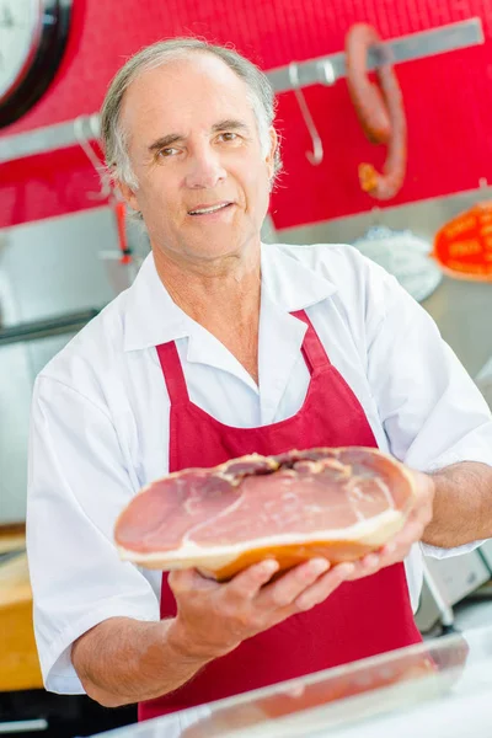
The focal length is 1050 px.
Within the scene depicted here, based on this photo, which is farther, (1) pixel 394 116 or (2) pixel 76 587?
(1) pixel 394 116

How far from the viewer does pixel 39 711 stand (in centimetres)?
253

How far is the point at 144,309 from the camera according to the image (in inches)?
66.6

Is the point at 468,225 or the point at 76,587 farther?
the point at 468,225

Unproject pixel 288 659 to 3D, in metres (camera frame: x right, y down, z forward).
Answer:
(0.06, 0.43, 1.57)

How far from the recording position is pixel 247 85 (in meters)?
1.64

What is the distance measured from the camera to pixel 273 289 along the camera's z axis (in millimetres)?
1756

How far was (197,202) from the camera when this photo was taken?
154 centimetres

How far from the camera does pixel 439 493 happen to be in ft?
4.56

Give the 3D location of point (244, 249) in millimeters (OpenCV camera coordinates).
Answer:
(-3, -185, 1619)

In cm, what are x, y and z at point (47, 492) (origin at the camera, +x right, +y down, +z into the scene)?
(-29, 18, 155)

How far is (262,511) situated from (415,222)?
79.2 inches

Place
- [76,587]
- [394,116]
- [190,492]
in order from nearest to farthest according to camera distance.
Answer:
1. [190,492]
2. [76,587]
3. [394,116]

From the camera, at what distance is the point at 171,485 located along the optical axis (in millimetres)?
1180

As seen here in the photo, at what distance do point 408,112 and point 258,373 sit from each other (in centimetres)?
152

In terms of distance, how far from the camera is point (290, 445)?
1.59 m

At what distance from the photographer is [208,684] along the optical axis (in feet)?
5.11

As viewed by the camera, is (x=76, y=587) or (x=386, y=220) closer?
(x=76, y=587)

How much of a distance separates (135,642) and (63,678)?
263 mm

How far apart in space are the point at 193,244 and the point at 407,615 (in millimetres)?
667

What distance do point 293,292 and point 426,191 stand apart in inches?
52.8

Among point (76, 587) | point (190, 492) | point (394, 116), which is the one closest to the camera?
point (190, 492)

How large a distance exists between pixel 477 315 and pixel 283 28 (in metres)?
0.99
